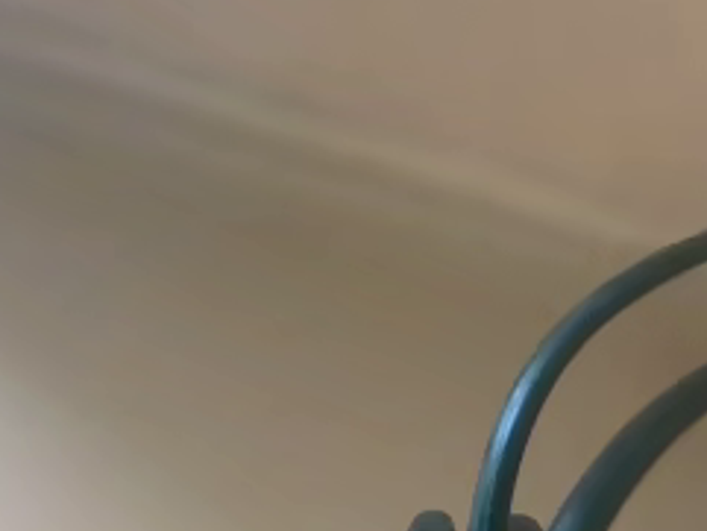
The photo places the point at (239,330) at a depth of 49.3 cm.
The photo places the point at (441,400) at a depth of 50.3 cm.
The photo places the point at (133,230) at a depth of 50.6 cm.
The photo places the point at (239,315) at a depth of 49.7 cm.
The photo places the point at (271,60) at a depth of 53.5 cm.
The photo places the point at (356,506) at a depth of 46.0 cm.
